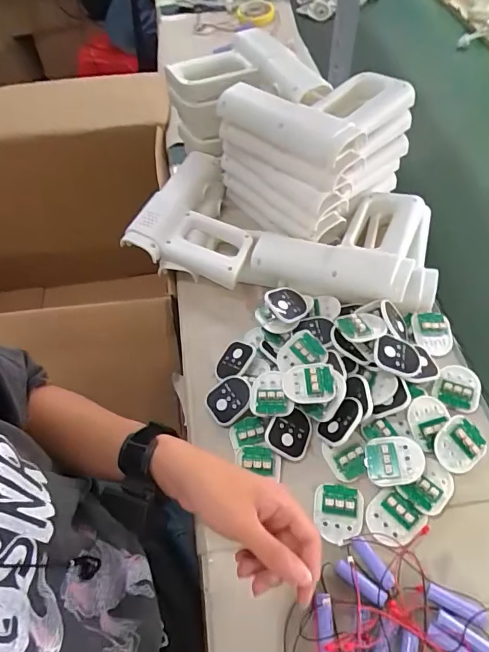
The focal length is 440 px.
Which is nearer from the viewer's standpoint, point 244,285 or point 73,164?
point 244,285

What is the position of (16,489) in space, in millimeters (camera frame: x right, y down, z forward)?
(-146, 105, 279)

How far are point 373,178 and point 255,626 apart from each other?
1.864 ft

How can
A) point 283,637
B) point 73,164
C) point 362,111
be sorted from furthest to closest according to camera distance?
point 73,164
point 362,111
point 283,637

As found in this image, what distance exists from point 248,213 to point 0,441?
0.514 meters

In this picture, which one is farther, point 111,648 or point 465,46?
point 465,46

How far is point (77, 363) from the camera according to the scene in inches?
24.43

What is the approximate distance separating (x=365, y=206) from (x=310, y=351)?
260mm

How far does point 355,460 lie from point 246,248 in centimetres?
31.2

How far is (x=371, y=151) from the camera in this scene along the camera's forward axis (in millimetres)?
602

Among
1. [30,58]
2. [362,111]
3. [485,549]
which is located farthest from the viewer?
[30,58]

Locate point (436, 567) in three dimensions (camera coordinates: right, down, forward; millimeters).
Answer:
(184, 232, 416)

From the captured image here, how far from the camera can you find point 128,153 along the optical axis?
3.036ft

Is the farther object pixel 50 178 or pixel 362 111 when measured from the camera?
pixel 50 178

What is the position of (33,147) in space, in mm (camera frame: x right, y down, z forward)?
(-490, -414, 1023)

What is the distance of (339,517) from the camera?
1.456 feet

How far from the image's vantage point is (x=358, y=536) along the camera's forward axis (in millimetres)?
426

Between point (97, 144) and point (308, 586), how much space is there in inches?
36.33

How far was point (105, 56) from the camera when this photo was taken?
1.804 metres

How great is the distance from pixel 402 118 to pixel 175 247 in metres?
0.353

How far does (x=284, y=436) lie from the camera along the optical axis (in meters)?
0.482

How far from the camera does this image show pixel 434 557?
420 millimetres

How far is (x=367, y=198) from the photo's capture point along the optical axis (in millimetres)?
636
